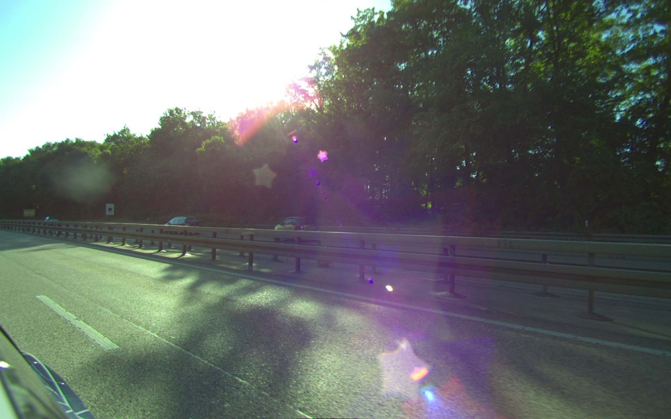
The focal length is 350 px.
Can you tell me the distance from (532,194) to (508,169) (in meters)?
1.93

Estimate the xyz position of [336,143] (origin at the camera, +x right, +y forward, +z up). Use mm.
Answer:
(429, 25609, 4650)

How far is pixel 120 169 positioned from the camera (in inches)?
2269

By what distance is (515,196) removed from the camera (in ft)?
68.8

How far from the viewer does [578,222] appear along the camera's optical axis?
720 inches

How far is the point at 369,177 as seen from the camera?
1003 inches

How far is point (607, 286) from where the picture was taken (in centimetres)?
452

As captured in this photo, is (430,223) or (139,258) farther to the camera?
(430,223)

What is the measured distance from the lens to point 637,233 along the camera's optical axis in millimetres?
15215

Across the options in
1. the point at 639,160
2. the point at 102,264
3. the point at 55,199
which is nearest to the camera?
the point at 102,264

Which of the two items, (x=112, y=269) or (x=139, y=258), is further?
(x=139, y=258)

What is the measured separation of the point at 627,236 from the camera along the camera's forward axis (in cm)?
1509

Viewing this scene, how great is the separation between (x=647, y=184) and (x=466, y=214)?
9315mm

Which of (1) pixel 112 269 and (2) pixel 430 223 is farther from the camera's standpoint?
(2) pixel 430 223

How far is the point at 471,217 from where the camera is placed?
22.4 metres

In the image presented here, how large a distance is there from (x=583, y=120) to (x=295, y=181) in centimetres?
2223

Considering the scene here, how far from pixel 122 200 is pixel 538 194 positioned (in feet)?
196

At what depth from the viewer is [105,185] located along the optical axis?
61.1 m

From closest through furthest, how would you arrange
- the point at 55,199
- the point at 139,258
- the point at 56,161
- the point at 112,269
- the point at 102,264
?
1. the point at 112,269
2. the point at 102,264
3. the point at 139,258
4. the point at 55,199
5. the point at 56,161

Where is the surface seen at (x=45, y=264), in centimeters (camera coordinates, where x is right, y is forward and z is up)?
(-890, 1088, -171)

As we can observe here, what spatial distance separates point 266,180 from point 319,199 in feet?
18.2

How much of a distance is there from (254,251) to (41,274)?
215 inches

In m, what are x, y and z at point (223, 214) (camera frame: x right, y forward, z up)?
(-12.71, 41.68, -0.77)
